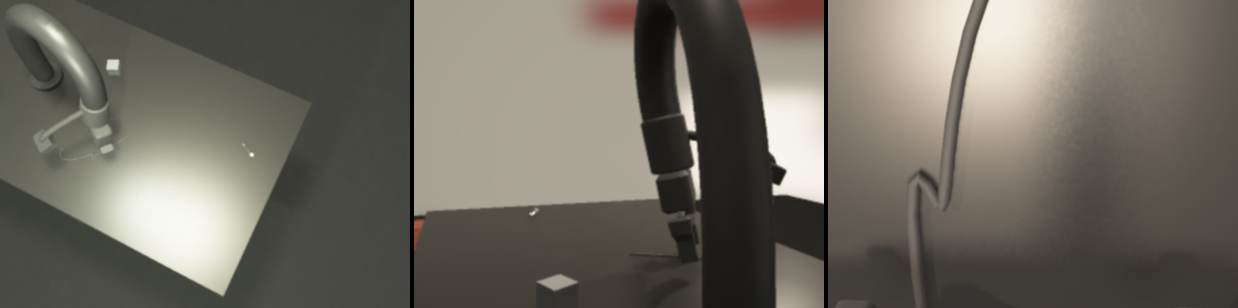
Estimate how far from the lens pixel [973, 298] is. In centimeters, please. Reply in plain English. The distance between the lens and pixel [973, 298] is 14.6 centimeters.
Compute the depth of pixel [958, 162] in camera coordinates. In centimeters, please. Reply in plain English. From the look of it, pixel [958, 162] is 13.1 centimeters from the camera.
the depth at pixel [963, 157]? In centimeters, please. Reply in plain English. The camera is separated from pixel [963, 157] by 13.1 centimeters.
